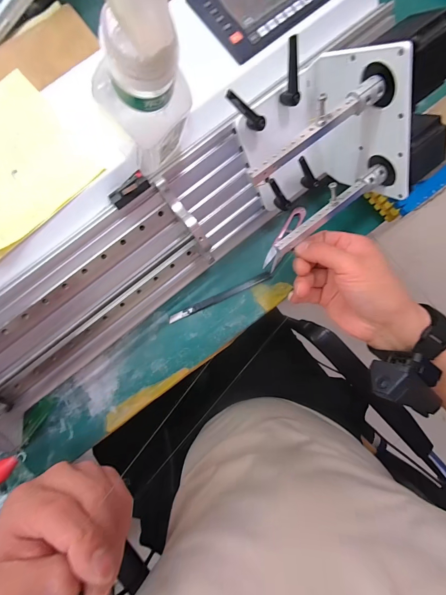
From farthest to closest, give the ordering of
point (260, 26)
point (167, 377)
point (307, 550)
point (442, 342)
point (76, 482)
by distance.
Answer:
point (167, 377) → point (260, 26) → point (442, 342) → point (307, 550) → point (76, 482)

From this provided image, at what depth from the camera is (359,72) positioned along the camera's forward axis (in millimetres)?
261

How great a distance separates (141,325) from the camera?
0.418 meters

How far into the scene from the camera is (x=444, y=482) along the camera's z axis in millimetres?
507

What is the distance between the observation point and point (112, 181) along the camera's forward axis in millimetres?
294

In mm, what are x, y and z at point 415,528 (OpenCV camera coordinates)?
(149, 179, 227)

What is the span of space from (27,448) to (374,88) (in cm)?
57.5

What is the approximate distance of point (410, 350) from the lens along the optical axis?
0.272m

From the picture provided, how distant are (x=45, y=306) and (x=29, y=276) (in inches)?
1.32

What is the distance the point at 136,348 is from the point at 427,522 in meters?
0.351

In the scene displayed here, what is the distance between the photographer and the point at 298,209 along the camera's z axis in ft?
1.386

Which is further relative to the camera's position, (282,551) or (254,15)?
(254,15)

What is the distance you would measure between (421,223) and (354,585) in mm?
1677

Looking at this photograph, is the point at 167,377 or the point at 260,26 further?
the point at 167,377

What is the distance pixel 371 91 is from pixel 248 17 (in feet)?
0.550

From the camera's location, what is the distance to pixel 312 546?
0.224m

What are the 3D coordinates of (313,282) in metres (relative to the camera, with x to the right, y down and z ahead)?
(0.098, -0.016, 0.315)

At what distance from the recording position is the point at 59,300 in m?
0.306

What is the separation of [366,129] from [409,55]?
0.075 m

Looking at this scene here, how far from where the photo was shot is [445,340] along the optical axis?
267 mm

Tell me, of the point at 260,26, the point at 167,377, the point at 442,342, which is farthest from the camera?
the point at 167,377

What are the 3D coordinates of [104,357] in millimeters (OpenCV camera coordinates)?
(-166, 83, 407)

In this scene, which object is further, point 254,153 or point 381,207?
point 381,207
